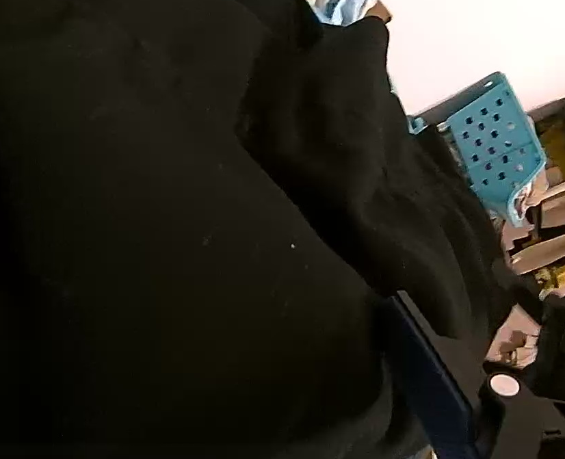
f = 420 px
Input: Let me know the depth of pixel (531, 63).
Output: The camera is 70.7 centimetres from pixel (531, 63).
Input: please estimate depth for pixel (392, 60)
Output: Looks like 64.1 centimetres.
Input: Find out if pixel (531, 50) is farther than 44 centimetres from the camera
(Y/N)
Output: Y
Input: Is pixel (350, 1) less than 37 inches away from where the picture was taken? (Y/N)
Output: Y
